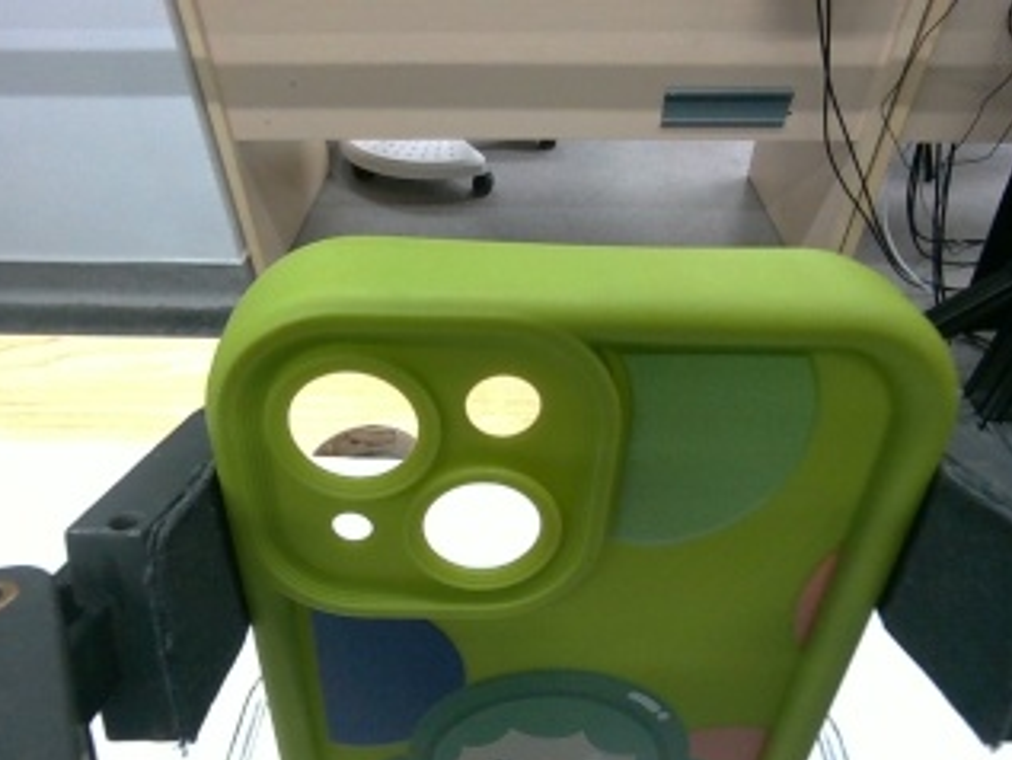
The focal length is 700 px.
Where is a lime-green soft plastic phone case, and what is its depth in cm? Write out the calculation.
Position in the image: (691, 486)
Opposite edges: (228, 501), (917, 501)
Size in the image = 917 - 228 = 689 px
True size ~ 6.7 cm
Distance from the camera = focal length * true size / size in the image = 700 * 6.7 / 689 = 6.8 cm
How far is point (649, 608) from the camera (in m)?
0.073
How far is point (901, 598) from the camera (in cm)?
7.9
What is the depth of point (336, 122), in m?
1.257
